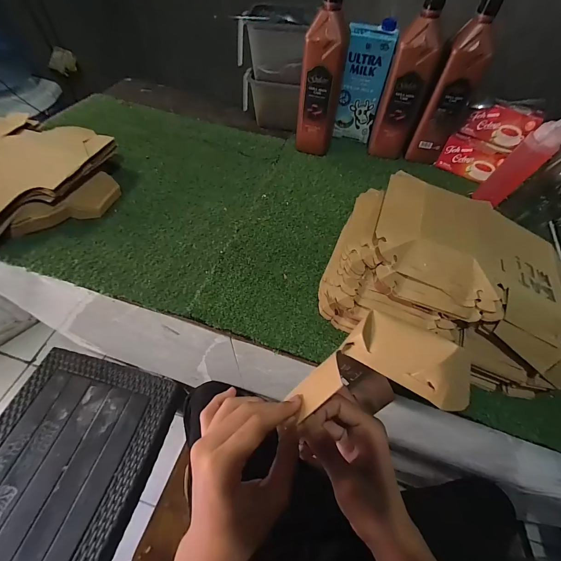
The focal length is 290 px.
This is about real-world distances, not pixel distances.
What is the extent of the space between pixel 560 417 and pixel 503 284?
0.628 feet

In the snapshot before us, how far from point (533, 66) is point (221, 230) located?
1.543 metres

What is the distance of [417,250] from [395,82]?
1.258 ft

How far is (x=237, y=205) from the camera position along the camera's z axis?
553 mm

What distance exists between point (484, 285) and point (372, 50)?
48.7cm

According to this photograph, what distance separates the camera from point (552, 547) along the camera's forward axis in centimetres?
103.6

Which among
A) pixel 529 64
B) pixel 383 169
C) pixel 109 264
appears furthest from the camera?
pixel 529 64

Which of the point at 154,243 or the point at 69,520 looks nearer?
the point at 154,243

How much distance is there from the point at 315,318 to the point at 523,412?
28.0 cm

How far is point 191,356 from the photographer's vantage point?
1.037 metres

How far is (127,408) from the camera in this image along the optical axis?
0.871 meters

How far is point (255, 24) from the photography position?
1.832 ft

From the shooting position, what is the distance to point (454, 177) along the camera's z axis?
2.038ft

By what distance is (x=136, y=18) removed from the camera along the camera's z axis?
168.8 cm

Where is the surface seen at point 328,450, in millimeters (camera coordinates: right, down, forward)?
(41, 146, 250)

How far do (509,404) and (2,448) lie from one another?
1182 millimetres

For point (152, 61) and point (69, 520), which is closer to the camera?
point (69, 520)

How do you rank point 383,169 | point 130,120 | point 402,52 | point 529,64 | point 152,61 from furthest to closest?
point 152,61, point 529,64, point 130,120, point 383,169, point 402,52

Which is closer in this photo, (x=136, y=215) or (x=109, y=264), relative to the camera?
(x=109, y=264)

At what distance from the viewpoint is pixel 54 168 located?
504mm

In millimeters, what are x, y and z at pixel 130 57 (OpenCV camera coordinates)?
(-911, -1352, 1762)

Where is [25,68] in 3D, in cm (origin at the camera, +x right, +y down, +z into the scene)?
(-97.2, -80.8, 110.7)

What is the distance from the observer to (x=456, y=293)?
0.340 meters
